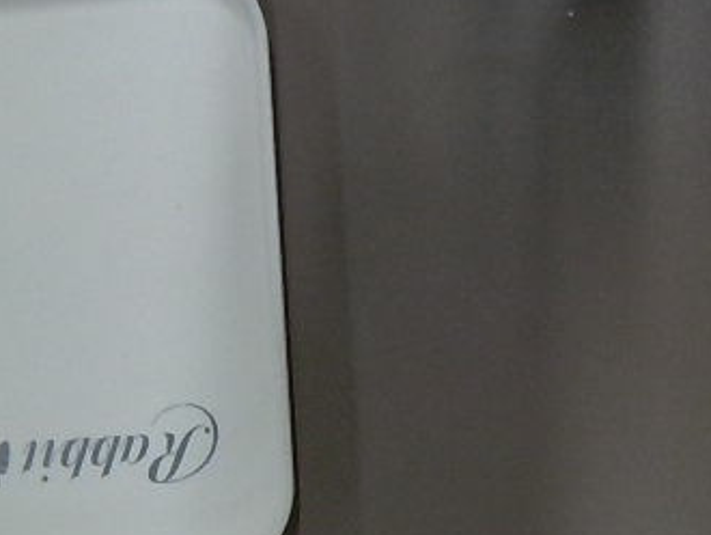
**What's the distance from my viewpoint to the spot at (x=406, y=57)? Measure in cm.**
Estimated at 35.6 centimeters.

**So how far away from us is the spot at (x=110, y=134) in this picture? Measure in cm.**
Estimated at 37.7 centimeters.

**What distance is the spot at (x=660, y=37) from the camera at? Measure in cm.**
Its depth is about 33.6 centimeters.

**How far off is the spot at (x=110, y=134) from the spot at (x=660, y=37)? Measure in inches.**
Around 7.7 inches.

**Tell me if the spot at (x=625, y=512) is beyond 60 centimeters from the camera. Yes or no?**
no

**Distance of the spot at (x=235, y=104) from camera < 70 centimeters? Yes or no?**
yes

